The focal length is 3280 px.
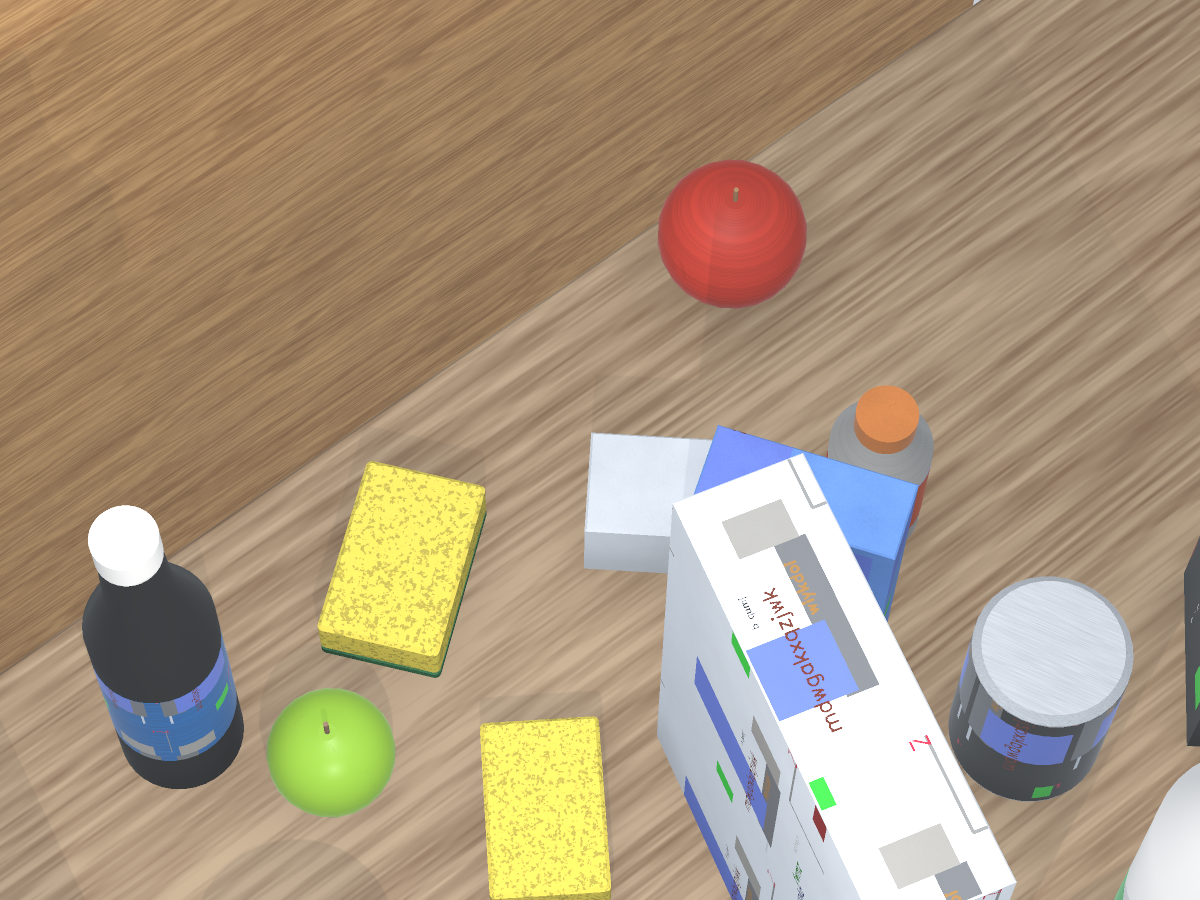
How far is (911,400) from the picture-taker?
60.99 inches

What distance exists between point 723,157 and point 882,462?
1.047 meters

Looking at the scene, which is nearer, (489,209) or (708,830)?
(708,830)

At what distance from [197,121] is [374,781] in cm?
60.1

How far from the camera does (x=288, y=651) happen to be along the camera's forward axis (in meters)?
1.608

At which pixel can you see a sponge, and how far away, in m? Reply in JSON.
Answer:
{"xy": [402, 569], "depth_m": 1.594}

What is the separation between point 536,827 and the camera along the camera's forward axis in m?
1.541

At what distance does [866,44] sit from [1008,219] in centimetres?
89.7

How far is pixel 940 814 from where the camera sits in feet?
4.223

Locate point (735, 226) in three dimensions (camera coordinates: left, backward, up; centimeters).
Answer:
(-6.8, -163.5, 11.2)

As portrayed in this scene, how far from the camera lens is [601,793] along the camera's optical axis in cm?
154.9

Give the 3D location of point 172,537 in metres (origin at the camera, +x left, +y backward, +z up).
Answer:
(0.318, -2.436, -0.065)

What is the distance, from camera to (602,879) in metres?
1.530

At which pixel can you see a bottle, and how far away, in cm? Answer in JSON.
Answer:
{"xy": [159, 656], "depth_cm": 144.1}

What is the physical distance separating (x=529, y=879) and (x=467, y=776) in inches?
2.90

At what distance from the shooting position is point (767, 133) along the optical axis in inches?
102.20

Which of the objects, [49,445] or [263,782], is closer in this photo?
[263,782]

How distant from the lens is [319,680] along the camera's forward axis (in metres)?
1.602

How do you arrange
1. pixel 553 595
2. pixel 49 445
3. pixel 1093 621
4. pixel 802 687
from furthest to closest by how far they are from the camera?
pixel 49 445
pixel 553 595
pixel 1093 621
pixel 802 687
